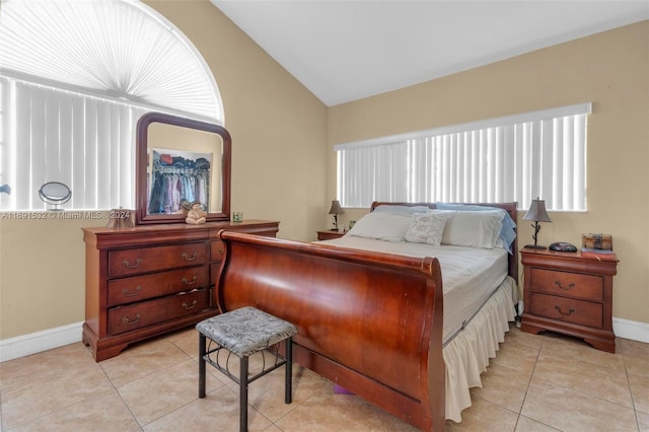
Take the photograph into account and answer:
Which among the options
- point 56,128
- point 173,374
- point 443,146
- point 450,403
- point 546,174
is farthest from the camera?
point 443,146

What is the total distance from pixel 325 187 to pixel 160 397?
3.39 metres

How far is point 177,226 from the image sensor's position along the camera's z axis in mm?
2541

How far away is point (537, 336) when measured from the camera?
2521 mm

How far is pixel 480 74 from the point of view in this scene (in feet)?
10.5

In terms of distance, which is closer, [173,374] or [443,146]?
[173,374]

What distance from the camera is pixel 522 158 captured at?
301 centimetres

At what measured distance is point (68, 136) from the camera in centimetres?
238

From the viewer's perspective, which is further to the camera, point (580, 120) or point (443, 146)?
point (443, 146)

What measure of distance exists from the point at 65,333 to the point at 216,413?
1.65 meters

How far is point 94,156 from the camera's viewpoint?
2512 millimetres

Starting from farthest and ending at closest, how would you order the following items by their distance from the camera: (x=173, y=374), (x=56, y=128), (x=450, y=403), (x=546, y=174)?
(x=546, y=174), (x=56, y=128), (x=173, y=374), (x=450, y=403)

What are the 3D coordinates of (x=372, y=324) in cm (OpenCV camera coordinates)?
(22, 50, 140)

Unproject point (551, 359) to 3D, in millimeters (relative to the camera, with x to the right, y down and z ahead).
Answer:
(1629, 1031, 2150)

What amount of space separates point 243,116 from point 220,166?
0.72 metres

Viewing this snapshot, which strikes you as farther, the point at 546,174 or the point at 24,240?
the point at 546,174

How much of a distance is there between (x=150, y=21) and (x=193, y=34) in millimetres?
381

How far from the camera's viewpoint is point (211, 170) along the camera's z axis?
3125 millimetres

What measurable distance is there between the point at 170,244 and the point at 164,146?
0.97 meters

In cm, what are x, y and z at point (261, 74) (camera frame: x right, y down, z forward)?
(-78, -174, 368)

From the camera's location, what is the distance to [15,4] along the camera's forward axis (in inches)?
84.7

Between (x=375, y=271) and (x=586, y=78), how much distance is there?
2832mm

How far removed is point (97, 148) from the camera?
99.4 inches
